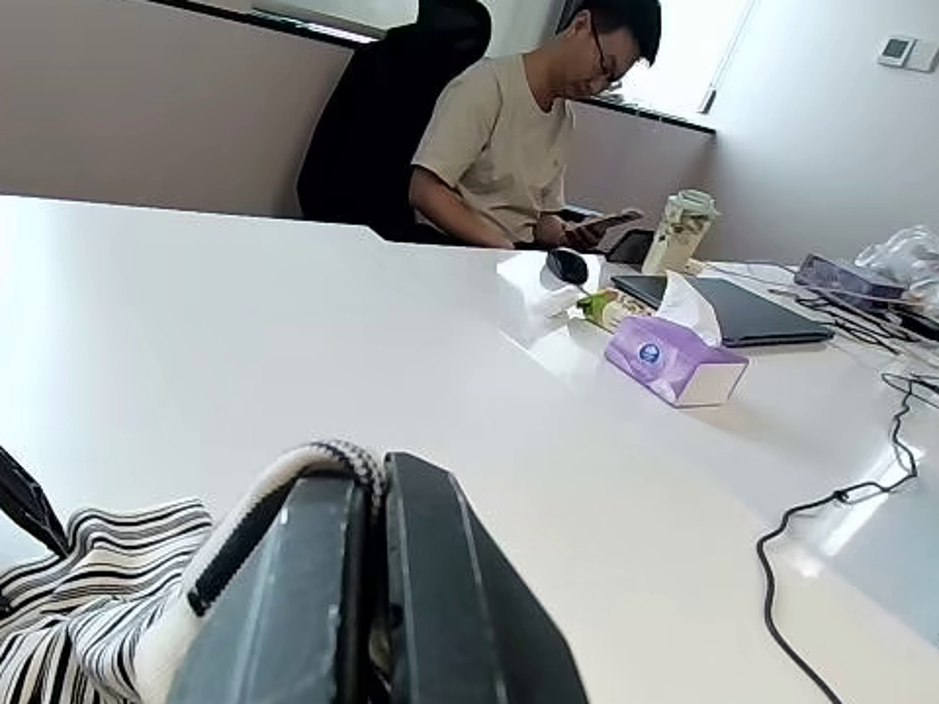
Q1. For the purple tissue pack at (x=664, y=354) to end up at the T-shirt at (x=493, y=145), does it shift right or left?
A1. left

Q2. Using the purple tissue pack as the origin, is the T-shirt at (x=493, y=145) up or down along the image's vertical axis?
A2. up

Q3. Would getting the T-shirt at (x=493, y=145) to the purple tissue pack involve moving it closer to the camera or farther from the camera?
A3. closer

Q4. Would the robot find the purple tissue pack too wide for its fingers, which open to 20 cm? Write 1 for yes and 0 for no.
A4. 0

